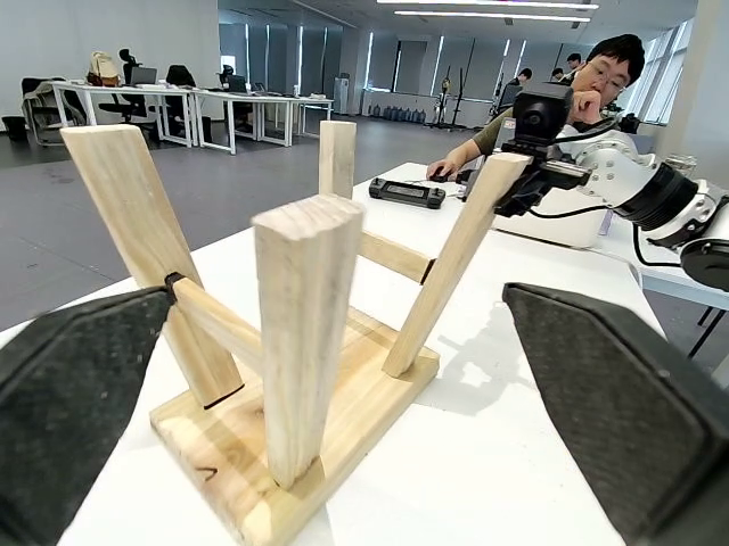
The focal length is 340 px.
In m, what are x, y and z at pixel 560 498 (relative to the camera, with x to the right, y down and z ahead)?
(0.154, 0.163, 0.264)

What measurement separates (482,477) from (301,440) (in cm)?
16.0

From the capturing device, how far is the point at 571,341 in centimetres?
7.0

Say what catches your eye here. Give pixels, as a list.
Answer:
- crossbar (222, 323)

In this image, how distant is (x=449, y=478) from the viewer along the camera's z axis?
26.7 cm

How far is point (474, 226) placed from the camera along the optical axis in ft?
0.90

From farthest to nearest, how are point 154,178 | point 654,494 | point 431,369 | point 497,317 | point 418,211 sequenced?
point 418,211 → point 497,317 → point 431,369 → point 154,178 → point 654,494

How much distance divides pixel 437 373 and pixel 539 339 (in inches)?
11.86

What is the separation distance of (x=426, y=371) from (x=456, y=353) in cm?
7.8

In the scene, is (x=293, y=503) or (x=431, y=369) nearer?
(x=293, y=503)

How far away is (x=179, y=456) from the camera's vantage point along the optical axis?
0.25 m

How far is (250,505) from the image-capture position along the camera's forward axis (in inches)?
8.55

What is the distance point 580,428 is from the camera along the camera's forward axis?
69 mm

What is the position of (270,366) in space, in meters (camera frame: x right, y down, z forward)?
(-0.042, 0.038, 0.162)

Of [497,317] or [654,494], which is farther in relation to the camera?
[497,317]

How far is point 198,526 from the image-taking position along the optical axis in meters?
0.22

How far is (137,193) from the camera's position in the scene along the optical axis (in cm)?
18.0

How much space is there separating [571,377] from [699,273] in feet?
1.42
